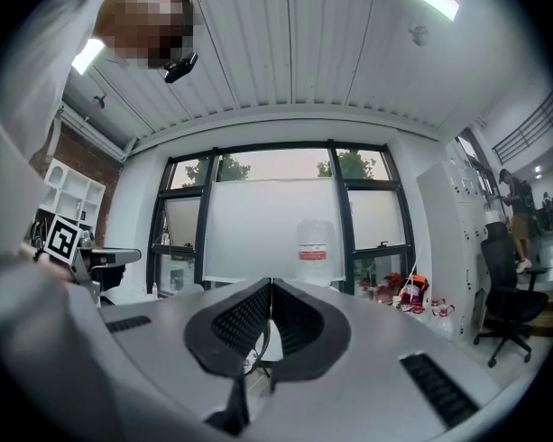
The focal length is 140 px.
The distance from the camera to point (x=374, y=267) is 1.57 m.
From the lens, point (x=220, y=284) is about 1.52 m away.
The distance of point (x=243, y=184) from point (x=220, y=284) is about 1.28 m.
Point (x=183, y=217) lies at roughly 1.69 m from the camera.
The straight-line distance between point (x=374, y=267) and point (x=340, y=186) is 1.19 m.
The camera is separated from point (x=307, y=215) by 1.52 m.
